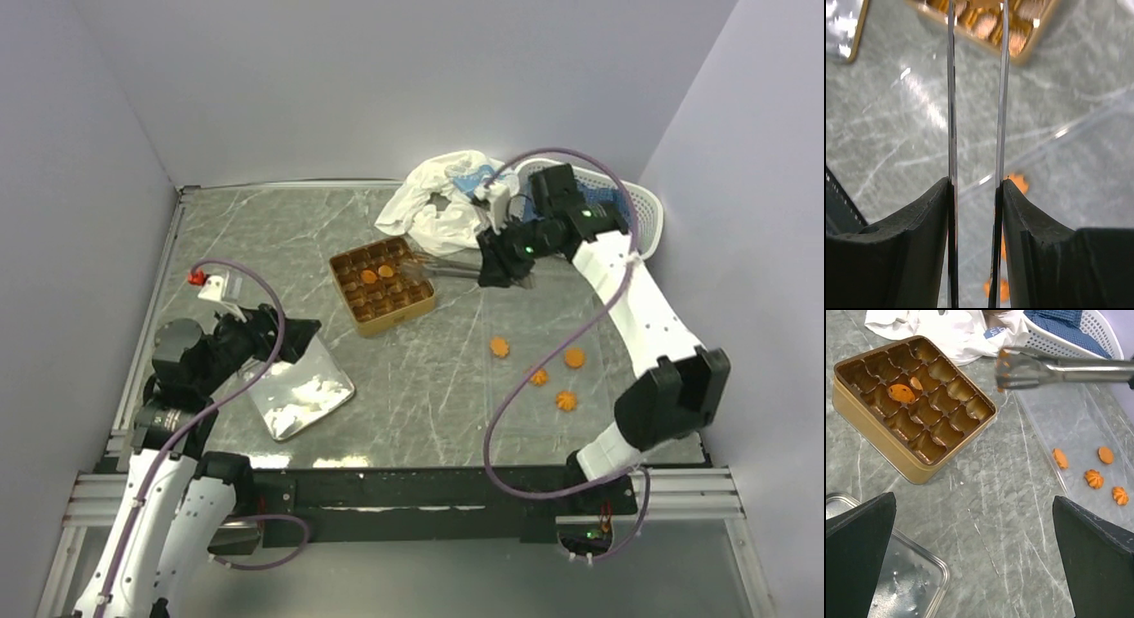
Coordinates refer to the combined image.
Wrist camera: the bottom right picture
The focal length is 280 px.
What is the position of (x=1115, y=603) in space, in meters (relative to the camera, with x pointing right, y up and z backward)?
(0.038, -0.039, -0.077)

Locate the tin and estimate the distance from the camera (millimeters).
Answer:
[881, 432], 364 millimeters

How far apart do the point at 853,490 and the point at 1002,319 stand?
18.07 inches

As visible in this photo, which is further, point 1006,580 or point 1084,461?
point 1084,461

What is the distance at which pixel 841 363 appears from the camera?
0.36 m

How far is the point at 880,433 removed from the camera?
0.37 metres

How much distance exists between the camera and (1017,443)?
0.53 meters

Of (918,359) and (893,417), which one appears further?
(918,359)

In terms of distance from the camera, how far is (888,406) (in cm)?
39.9

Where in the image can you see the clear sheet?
(1072,422)

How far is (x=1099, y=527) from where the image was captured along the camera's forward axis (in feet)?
0.32

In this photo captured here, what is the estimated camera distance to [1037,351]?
1.134 ft

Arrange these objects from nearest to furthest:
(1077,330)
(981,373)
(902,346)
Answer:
(902,346)
(981,373)
(1077,330)

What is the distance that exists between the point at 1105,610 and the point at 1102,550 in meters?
0.02

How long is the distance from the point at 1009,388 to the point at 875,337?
0.940 feet

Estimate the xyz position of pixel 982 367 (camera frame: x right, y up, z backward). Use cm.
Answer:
(0.6, 20.2, -59.2)

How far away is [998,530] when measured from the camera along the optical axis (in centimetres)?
43.0

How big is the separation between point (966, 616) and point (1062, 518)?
286 millimetres

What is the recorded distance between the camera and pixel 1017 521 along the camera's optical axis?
454 millimetres
